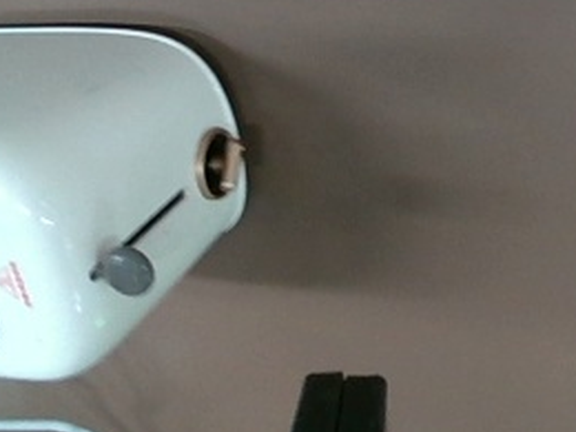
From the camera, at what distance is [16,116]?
1.326 ft

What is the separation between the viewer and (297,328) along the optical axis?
57.5 cm

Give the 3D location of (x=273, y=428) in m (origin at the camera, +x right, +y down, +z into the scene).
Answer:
(-0.008, 0.150, 0.639)

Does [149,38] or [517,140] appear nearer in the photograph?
[517,140]

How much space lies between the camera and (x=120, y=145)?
0.41 meters

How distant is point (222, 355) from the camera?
24.39 inches

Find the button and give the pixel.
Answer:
(127,271)

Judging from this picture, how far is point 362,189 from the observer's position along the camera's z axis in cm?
49.4

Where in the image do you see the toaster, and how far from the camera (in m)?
[21, 153], 0.386 m

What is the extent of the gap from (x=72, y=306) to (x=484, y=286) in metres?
0.23

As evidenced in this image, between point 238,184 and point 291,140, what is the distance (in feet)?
0.13

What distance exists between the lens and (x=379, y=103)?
0.46 m

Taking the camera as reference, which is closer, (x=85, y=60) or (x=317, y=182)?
(x=85, y=60)

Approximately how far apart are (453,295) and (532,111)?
0.439 feet

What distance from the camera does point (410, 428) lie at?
22.92 inches

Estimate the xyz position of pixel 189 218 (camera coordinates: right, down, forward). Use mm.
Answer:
(-50, 0, 456)

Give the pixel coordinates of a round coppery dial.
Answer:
[220,162]

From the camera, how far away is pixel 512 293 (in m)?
0.49

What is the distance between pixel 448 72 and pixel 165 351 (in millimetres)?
319
